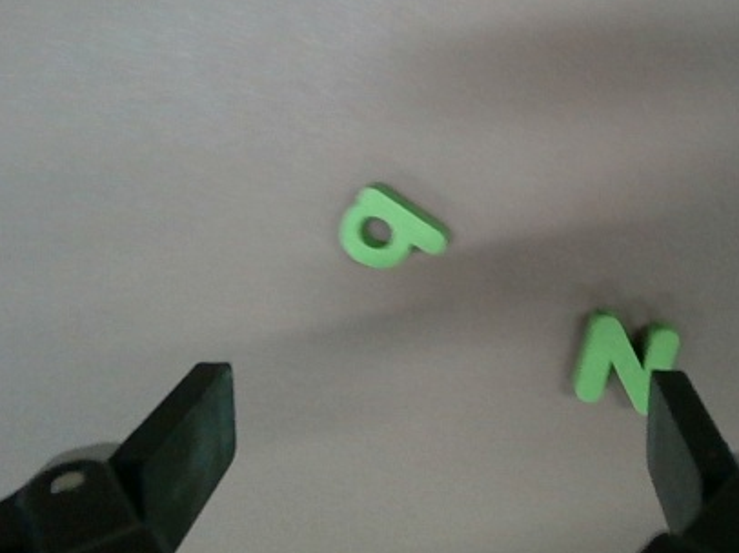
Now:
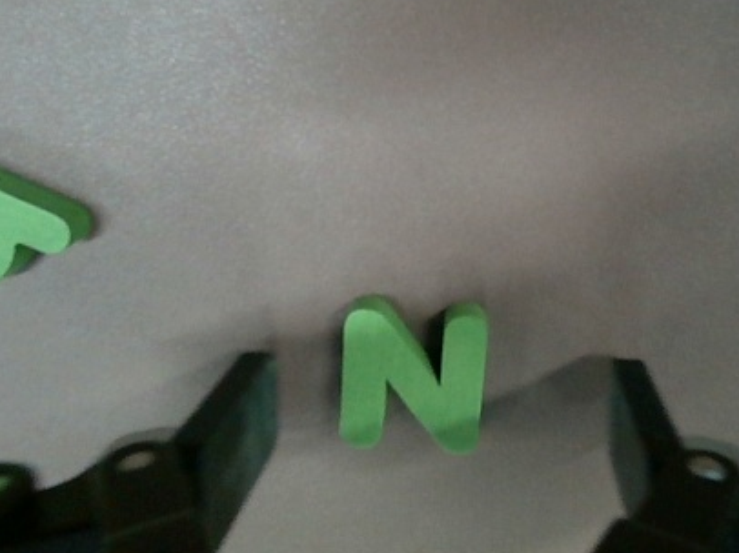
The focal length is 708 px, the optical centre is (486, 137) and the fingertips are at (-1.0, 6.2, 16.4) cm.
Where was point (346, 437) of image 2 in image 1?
[579, 392]
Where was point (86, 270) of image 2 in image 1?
[449, 265]
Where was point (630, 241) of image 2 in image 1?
out of view
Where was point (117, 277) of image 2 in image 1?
[460, 272]
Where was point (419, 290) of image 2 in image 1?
[636, 309]
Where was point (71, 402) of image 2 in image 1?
[431, 345]
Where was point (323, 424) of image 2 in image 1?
[560, 383]
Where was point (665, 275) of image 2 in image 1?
out of view
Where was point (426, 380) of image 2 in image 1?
[635, 365]
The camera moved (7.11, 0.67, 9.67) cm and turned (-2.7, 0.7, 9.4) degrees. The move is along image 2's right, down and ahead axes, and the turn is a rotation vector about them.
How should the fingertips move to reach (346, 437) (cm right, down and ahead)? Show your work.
Match in image 1: (579, 392)
Lens distortion: small
Corrected for the turn = (579, 392) rotated by (2.7, -0.7, -9.4) degrees = (606, 337)
Shift in x = 606 - 346 = 260 px
Pixels from centre = 606 - 486 = 120 px
Depth = (focal length × move right - pixels from centre × move ahead) / shift = (708 × 7.11 - 120 × 9.67) / 260 = (5033.88 - 1160.4) / 260 = 3873.48 / 260 = 14.9 cm
Right of the camera = (x - centre x) × depth / focal length = (346 - 486) × 14.9 / 708 = -2.9 cm
Down from the camera = (y - centre y) × depth / focal length = (437 - 137) × 14.9 / 708 = 6.3 cm
Offset = (right, down, depth) - fingertips = (-2.9, 6.3, 14.9) - (-1.0, 6.2, 16.4) = (-1.9, 0.1, -1.5) cm
If I closed now, would that point be between the fingertips? yes
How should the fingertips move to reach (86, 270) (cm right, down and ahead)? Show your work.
Match in image 1: (449, 265)
Lens distortion: small
Corrected for the turn = (449, 265) rotated by (2.7, -0.7, -9.4) degrees = (459, 236)
Shift in x = 459 - 86 = 373 px
Pixels from centre = 459 - 486 = -27 px
Depth = (focal length × move right - pixels from centre × move ahead) / shift = (708 × 7.11 - (-27) × 9.67) / 373 = (5033.88 - (-261.09)) / 373 = 5294.97 / 373 = 14.2 cm
Right of the camera = (x - centre x) × depth / focal length = (86 - 486) × 14.2 / 708 = -8.0 cm
Down from the camera = (y - centre y) × depth / focal length = (270 - 137) × 14.2 / 708 = 2.7 cm
Offset = (right, down, depth) - fingertips = (-8.0, 2.7, 14.2) - (-1.0, 6.2, 16.4) = (-7.0, -3.5, -2.2) cm
If I closed now, would that point be between the fingertips? no
